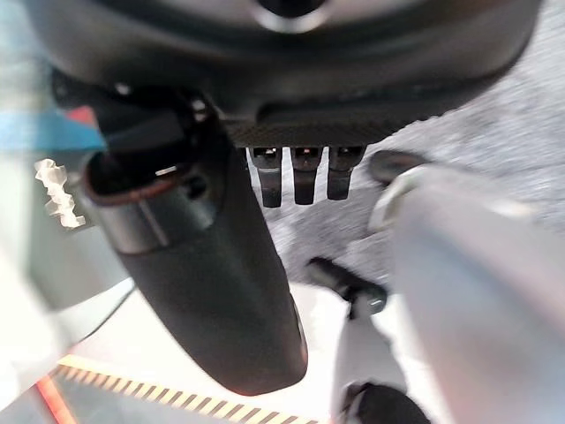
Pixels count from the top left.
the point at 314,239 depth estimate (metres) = 0.620
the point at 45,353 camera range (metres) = 0.341
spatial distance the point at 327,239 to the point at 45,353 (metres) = 0.505
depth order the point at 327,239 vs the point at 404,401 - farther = point at 327,239
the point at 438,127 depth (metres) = 0.509
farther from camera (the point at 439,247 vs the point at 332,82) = point at 439,247
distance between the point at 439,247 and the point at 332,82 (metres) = 0.185
